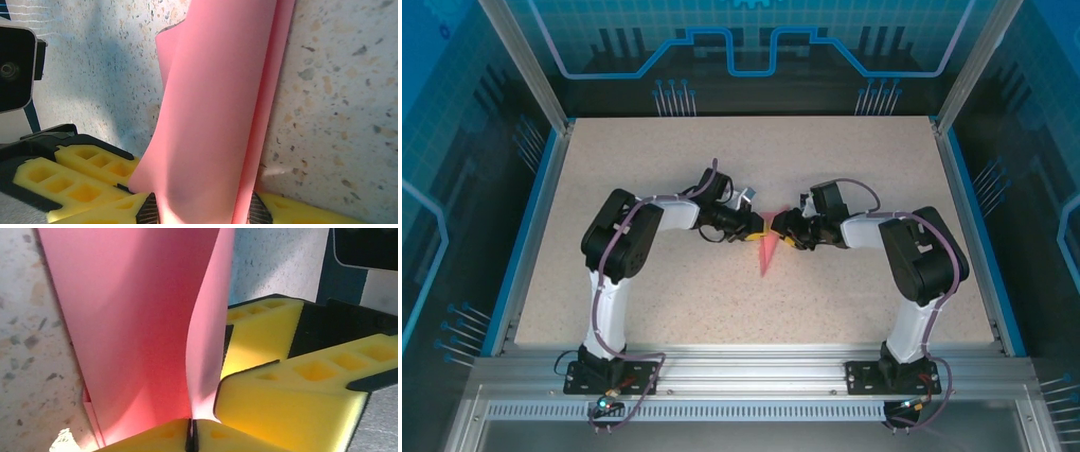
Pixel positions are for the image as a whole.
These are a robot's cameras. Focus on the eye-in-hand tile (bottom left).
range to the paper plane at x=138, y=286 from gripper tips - 2 inches
